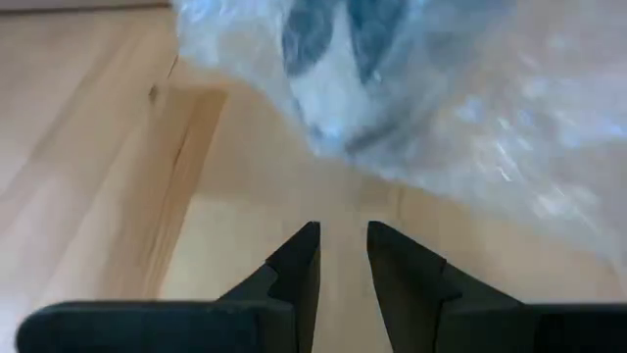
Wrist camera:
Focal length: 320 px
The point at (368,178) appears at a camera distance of 15.3cm.
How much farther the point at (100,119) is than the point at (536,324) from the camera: 14.2cm.
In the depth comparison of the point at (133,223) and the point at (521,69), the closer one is the point at (133,223).
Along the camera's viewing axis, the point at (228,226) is 14.4cm out.
